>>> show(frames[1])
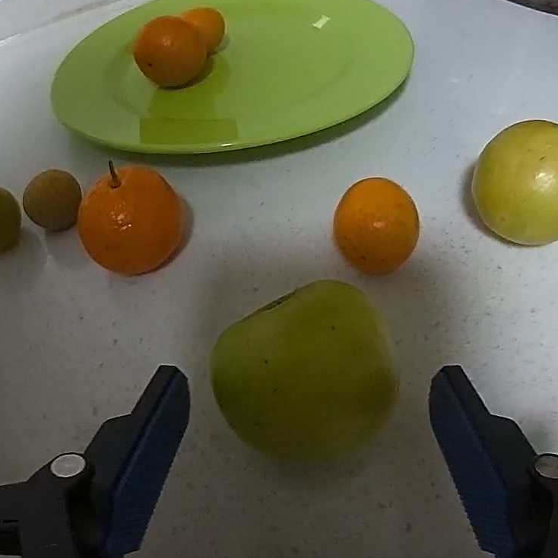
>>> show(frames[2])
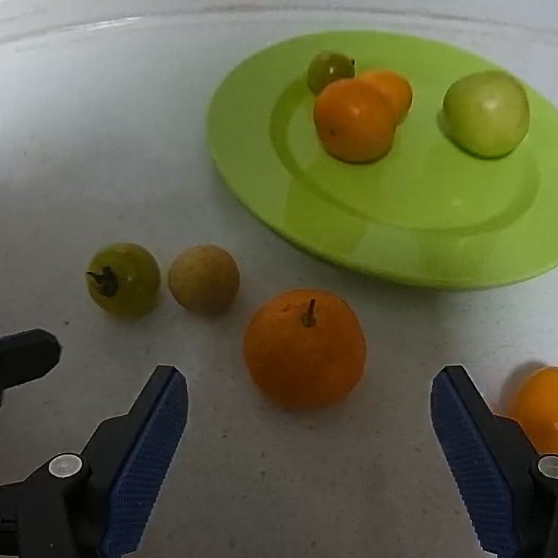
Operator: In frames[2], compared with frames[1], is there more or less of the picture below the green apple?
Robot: more
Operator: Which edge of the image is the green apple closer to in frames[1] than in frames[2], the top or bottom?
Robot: bottom
